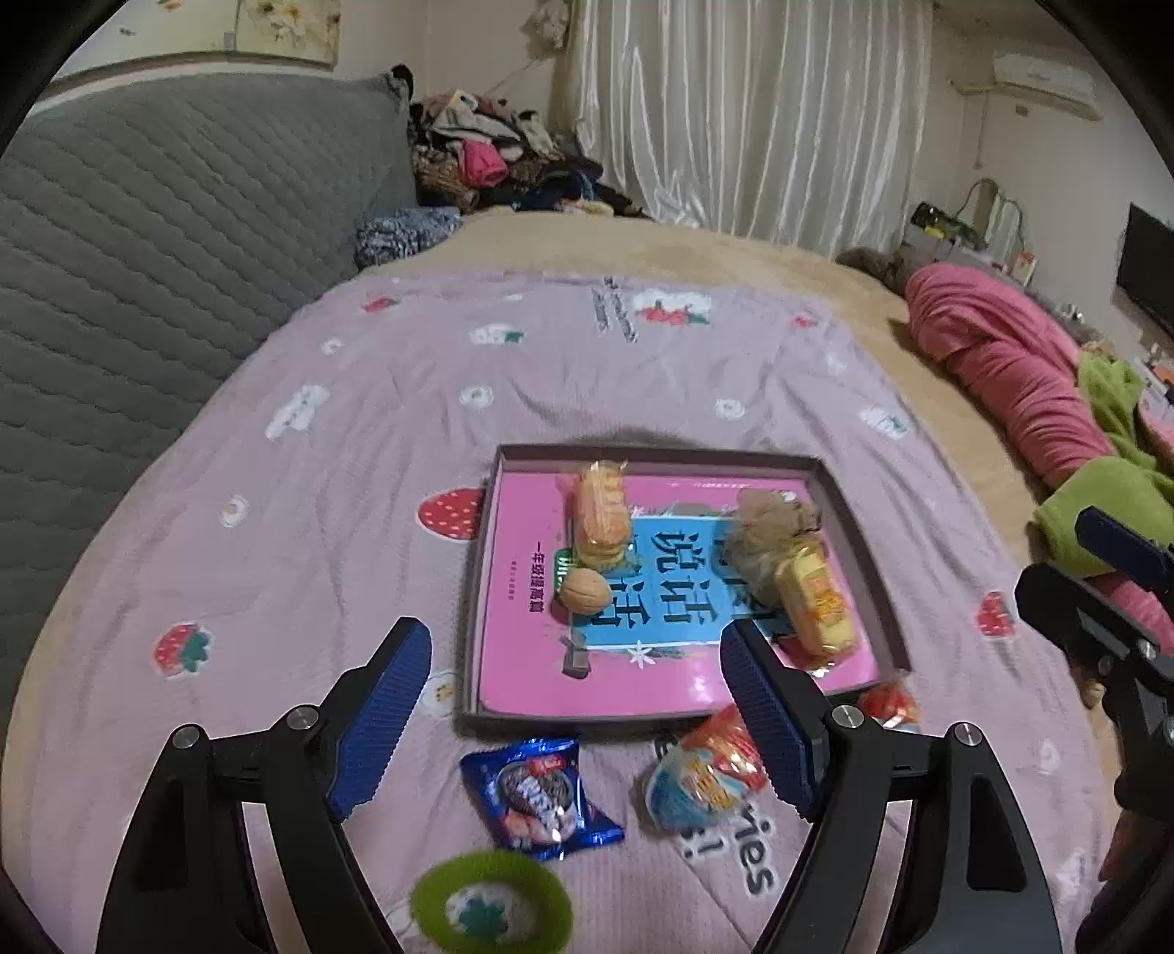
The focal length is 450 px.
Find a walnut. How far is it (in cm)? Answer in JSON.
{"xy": [585, 591], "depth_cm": 28.5}
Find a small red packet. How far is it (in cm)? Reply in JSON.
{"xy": [888, 705], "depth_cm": 20.4}
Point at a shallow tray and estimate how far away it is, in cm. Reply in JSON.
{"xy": [852, 533], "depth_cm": 33.8}
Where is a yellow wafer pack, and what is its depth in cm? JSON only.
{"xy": [819, 602], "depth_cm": 26.9}
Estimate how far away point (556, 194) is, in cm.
144.9
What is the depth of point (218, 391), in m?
0.490
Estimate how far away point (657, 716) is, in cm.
22.8
